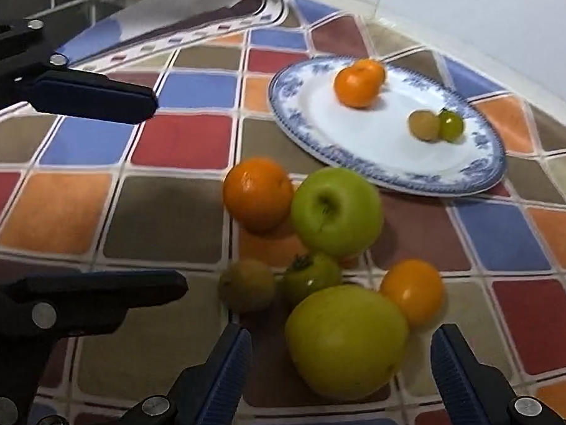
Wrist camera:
Scanning this photo from top to bottom, which of the green tomato at (312, 272) or the large yellow-green fruit at (347, 337) do you reach last? Return JSON.
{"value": "the large yellow-green fruit"}
A crop window starts centred on the image; to bring it closer to the blue-and-white plate at (371, 140), should it slide right or left? Return JSON.
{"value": "right"}
